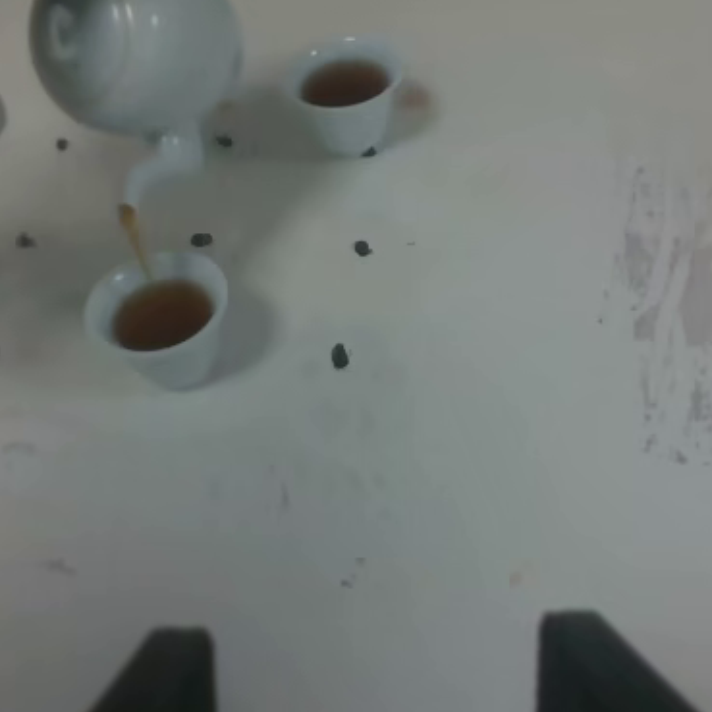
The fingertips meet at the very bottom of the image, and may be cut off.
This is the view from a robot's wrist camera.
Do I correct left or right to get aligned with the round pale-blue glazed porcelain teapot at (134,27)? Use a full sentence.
Compared with the jaws, the round pale-blue glazed porcelain teapot at (134,27) is off to the left.

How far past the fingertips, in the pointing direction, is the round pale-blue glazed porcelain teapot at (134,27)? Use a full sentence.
Depth-wise, along the approach, the round pale-blue glazed porcelain teapot at (134,27) lies in front of the fingers by 0.332 meters.

